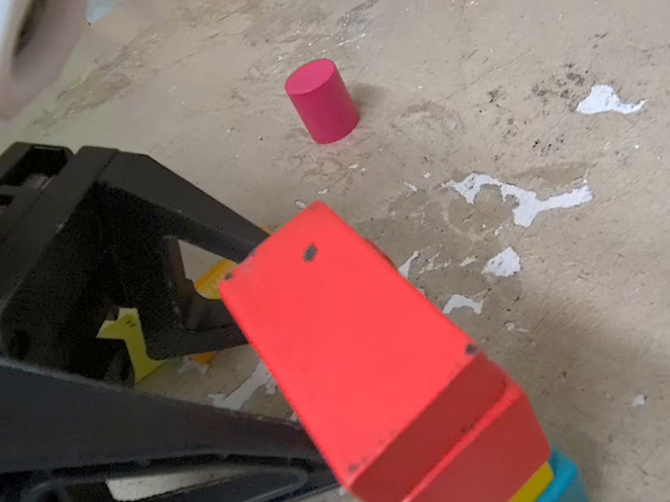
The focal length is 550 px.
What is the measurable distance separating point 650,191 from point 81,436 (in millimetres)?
195

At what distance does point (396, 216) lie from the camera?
257mm

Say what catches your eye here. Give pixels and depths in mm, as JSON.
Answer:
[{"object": "pink cylinder", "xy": [323, 101], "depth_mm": 306}]

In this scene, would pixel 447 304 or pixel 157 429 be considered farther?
pixel 447 304

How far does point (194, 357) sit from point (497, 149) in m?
0.16

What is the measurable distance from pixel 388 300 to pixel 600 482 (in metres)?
0.09

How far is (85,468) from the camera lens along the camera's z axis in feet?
0.40

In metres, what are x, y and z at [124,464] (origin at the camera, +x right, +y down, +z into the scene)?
(-0.040, 0.041, 0.124)

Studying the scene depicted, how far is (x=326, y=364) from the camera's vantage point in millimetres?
100

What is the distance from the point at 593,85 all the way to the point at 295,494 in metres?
0.22

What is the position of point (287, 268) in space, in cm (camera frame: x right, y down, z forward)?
(-0.8, 0.4, 12.0)

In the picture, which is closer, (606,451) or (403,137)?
(606,451)

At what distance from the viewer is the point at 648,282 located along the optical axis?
17.3 centimetres

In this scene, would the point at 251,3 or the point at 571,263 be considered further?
the point at 251,3

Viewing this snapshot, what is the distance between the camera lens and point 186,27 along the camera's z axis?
0.54 metres

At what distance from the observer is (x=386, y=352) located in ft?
0.31

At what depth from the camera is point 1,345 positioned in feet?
0.44

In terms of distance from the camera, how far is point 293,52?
1.365ft
